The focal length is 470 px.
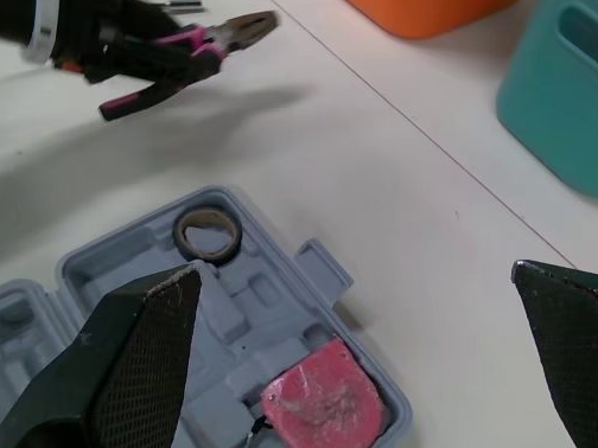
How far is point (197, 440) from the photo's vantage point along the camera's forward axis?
0.786 feet

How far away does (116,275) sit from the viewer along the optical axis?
294 mm

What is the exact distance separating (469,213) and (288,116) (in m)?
0.174

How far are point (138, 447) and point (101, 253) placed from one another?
24.4 centimetres

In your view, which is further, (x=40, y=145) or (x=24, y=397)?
(x=40, y=145)

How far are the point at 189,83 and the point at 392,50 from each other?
23.6 centimetres

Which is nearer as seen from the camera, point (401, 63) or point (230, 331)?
point (230, 331)

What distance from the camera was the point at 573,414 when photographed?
3.01 inches

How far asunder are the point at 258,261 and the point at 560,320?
23.7 centimetres

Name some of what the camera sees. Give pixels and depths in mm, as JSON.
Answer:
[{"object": "tape measure", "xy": [322, 407], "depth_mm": 244}]

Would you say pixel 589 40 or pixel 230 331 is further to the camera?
pixel 589 40

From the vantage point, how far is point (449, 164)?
40.0 cm

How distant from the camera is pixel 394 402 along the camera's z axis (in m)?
0.252

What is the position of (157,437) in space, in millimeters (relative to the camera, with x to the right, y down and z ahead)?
(-23, 34, 74)

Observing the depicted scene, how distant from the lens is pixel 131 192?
344mm

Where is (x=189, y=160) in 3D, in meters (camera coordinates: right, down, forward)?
(-0.085, -0.049, 0.367)

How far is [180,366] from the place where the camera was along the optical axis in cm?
8.7

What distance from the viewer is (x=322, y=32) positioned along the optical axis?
49.0 cm
